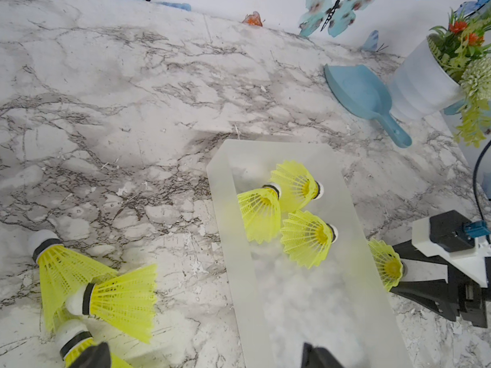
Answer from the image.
Vertical direction in the photo, the storage box @ 325,305 to the neon yellow shuttlecock @ 308,235: up.
The sideways direction that takes the gripper toward the neon yellow shuttlecock @ 308,235 is right.
Direction to move the gripper sideways, away from the storage box @ 325,305: left.
